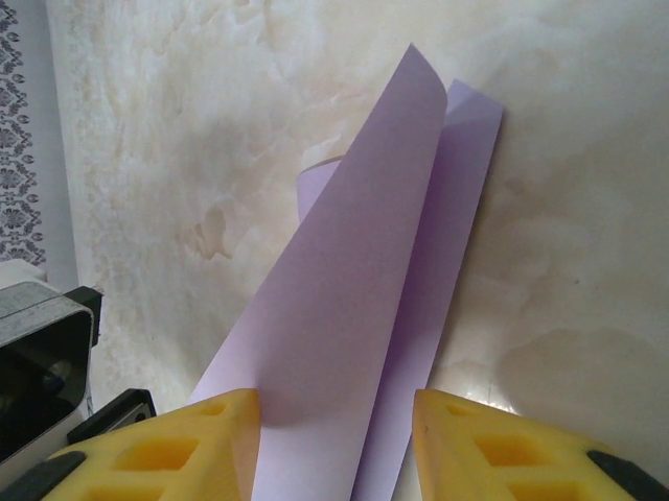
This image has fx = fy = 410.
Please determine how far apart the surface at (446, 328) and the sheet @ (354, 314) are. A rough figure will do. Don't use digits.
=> Three centimetres.
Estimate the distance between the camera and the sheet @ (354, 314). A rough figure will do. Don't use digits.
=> Nine centimetres.
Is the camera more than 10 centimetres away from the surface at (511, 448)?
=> No.
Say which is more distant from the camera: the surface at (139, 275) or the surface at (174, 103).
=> The surface at (139, 275).
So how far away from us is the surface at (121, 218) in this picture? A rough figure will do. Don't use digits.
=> Thirty-seven centimetres.
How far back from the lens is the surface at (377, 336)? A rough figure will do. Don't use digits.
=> Nine centimetres.
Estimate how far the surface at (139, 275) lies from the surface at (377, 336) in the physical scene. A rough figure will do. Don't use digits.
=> Thirty centimetres.
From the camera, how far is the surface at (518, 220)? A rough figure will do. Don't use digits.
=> Nine centimetres.
